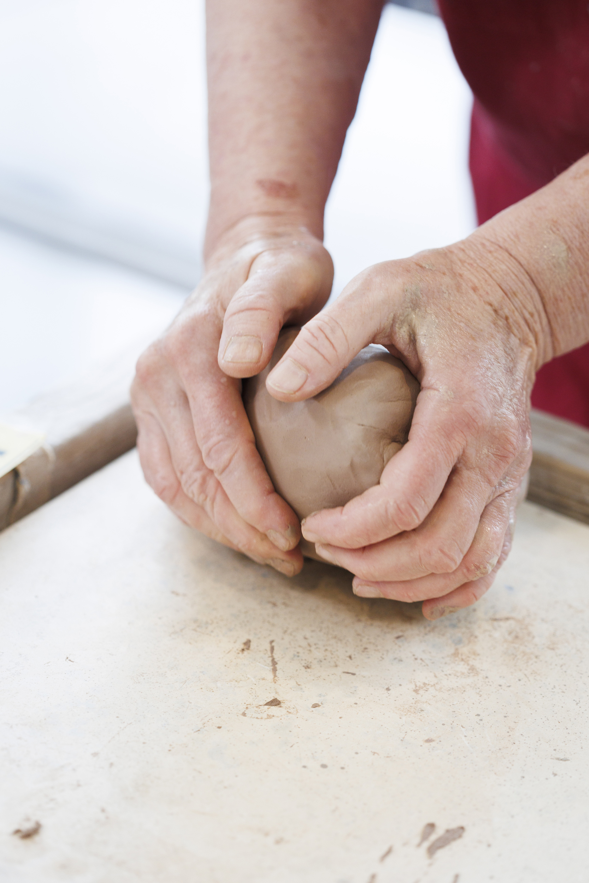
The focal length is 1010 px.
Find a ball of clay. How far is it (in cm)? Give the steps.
Location: (333, 430)
Endpoints: (273, 479), (407, 368)
Size in the image = √((407 − 273)² + (479 − 368)²) = 174 px
Actual size ≈ 7.2 cm
Distance = focal length × actual size ÷ size in the image = 1010 × 7.2 ÷ 174 = 41.8 cm
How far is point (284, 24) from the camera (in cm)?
49.9
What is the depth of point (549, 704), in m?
0.40
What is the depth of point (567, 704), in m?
0.40
